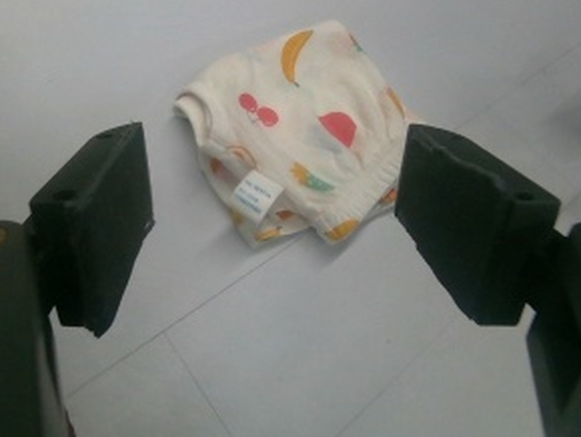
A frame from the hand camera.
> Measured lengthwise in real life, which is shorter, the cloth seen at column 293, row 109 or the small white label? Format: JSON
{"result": "small white label"}
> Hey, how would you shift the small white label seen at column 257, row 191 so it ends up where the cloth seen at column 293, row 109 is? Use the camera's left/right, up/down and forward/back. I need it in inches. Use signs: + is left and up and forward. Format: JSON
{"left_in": -1.1, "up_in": 2.2, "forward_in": 2.6}
